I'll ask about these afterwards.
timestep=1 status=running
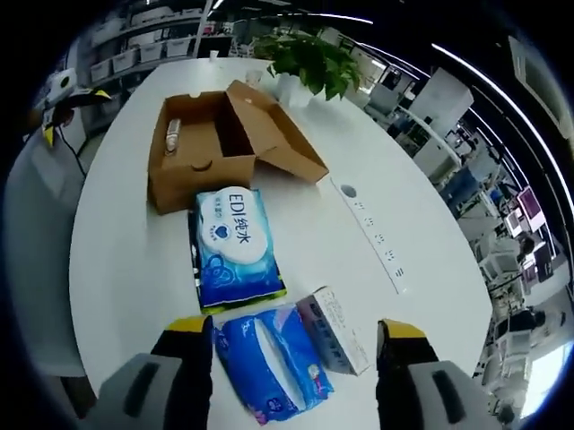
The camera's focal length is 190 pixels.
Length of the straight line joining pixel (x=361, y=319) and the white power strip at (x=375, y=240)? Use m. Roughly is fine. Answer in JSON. {"value_m": 0.17}
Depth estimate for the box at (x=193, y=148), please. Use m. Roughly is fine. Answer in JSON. {"value_m": 0.33}
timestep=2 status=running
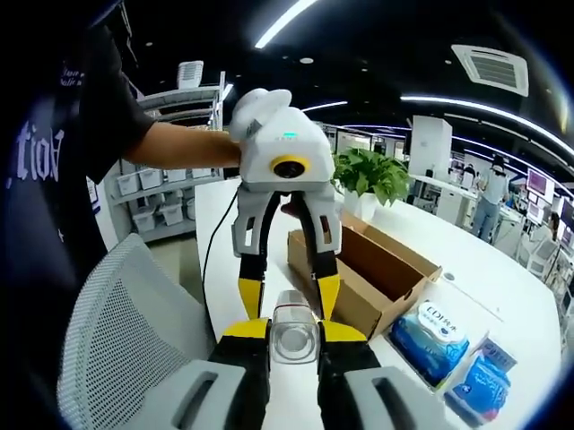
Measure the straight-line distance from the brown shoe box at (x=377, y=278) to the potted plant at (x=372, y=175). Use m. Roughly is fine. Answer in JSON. {"value_m": 0.42}
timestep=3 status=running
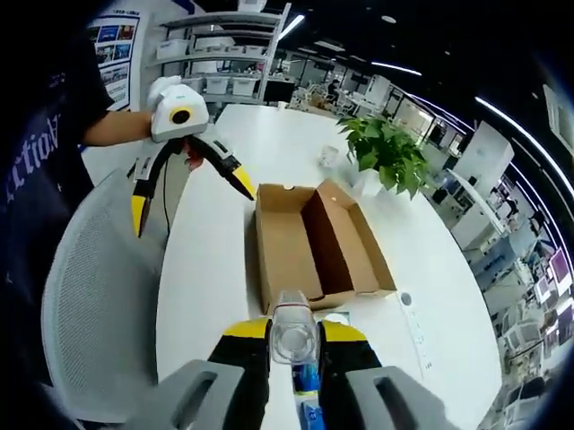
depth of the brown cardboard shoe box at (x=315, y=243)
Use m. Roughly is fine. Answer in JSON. {"value_m": 0.47}
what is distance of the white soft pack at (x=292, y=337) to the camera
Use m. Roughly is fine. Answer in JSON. {"value_m": 0.09}
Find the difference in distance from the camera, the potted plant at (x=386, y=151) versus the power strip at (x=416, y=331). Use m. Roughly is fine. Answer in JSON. {"value_m": 0.16}
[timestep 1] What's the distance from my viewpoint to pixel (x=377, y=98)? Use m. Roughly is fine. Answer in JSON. {"value_m": 2.54}
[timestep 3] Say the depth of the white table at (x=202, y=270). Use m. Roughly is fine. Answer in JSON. {"value_m": 0.36}
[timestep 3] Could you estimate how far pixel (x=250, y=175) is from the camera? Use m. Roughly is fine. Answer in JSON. {"value_m": 0.61}
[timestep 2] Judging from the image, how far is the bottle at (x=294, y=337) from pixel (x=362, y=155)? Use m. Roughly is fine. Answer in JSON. {"value_m": 0.66}
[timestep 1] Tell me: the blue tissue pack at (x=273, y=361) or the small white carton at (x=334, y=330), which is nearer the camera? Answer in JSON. {"value": "blue tissue pack"}
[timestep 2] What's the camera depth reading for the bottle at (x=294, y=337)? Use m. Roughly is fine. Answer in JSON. {"value_m": 0.09}
